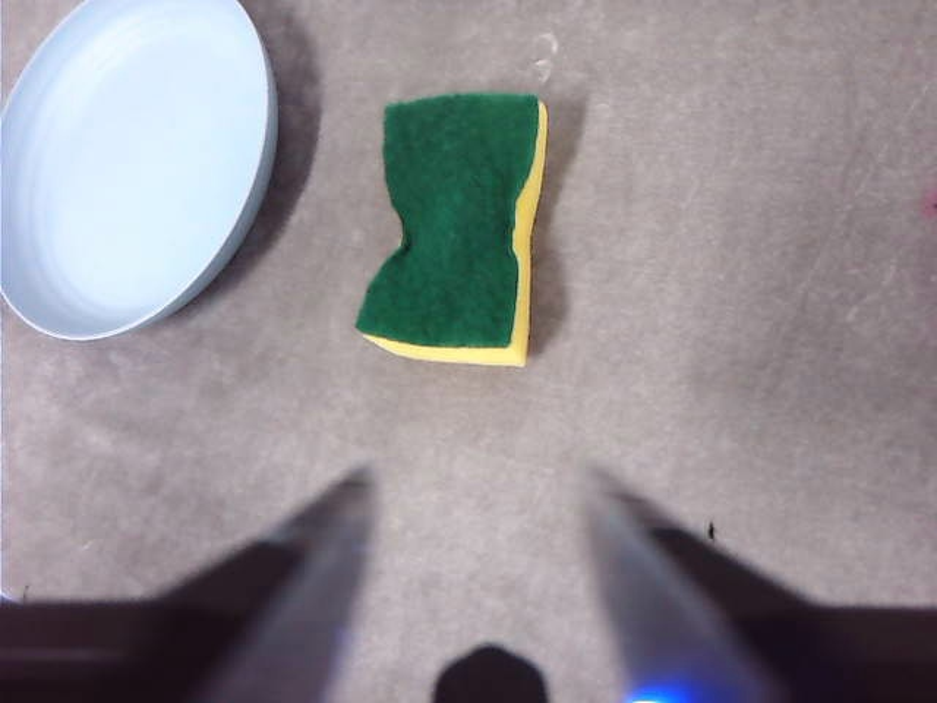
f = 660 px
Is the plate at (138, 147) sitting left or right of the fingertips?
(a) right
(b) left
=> (b) left
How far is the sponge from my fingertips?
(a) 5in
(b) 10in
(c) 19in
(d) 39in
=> (a) 5in
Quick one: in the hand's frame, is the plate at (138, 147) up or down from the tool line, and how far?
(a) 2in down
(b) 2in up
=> (b) 2in up
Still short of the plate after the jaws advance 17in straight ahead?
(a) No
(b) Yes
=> (a) No
